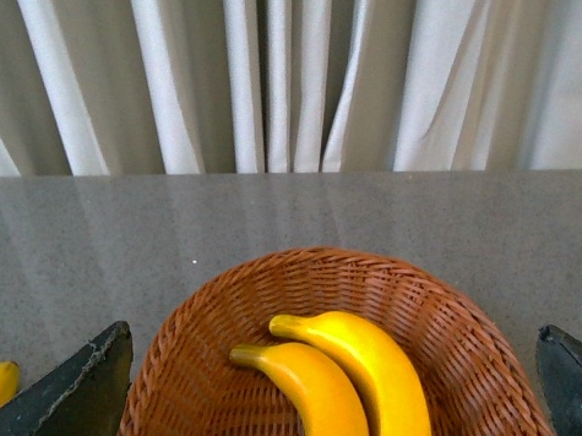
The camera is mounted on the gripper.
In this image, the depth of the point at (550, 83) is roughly 59.4 centimeters.
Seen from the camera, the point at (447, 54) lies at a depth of 54.7 centimeters.
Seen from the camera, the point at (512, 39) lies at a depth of 55.8 centimeters.
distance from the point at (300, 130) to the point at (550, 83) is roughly 31.3 centimeters
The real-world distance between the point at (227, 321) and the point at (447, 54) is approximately 38.7 centimeters.
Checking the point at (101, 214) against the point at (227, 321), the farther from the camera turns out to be the point at (101, 214).
